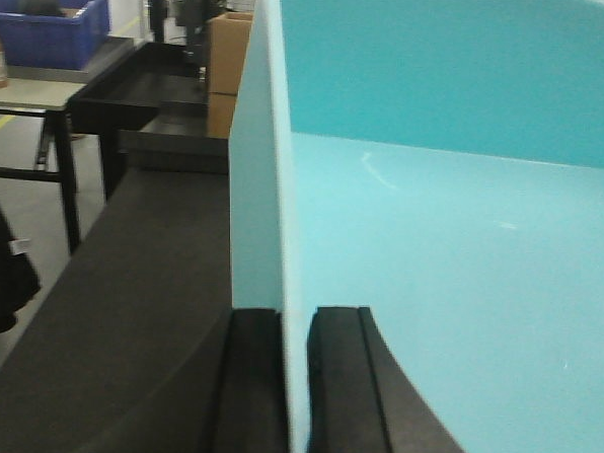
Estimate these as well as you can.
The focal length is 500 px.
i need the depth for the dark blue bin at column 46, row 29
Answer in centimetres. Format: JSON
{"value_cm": 147}
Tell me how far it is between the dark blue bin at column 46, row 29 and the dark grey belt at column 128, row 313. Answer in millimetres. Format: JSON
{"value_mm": 1191}
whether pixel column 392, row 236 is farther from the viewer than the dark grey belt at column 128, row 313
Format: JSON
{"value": false}
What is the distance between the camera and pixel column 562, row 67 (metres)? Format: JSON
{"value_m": 0.25}
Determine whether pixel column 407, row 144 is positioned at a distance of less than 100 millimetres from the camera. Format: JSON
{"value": false}
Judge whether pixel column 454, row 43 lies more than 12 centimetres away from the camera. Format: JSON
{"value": true}
